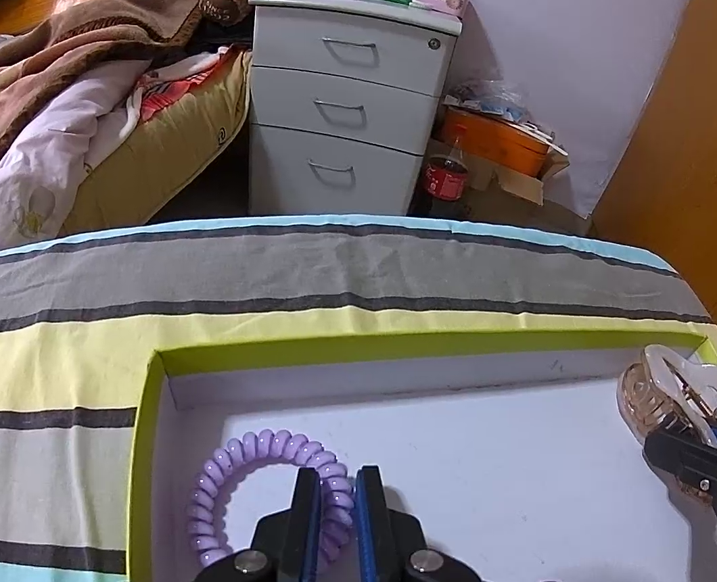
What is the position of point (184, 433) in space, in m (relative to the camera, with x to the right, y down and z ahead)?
(-0.057, 0.045, 0.121)

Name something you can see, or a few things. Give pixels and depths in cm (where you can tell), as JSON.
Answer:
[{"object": "striped cloth", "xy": [3, 380], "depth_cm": 12.4}, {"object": "purple spiral hair tie", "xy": [229, 464]}]

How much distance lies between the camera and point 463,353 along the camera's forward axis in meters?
0.14

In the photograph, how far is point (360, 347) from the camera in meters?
0.13

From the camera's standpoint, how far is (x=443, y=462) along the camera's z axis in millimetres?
135

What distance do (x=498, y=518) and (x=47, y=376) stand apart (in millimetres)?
181

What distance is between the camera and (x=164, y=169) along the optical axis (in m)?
0.64

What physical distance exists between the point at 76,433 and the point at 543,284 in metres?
0.24

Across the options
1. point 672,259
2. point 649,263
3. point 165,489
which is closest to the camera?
point 165,489

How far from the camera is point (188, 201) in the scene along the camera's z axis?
1000 mm

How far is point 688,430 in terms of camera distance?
13.4 cm

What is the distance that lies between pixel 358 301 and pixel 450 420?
67 millimetres

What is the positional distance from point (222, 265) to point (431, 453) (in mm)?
125

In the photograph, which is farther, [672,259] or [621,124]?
[621,124]

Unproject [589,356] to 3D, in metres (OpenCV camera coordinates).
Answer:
(0.104, 0.025, 0.166)

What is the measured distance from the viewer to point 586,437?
0.505 ft

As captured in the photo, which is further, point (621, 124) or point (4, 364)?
point (621, 124)

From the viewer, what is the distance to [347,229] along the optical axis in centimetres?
22.2
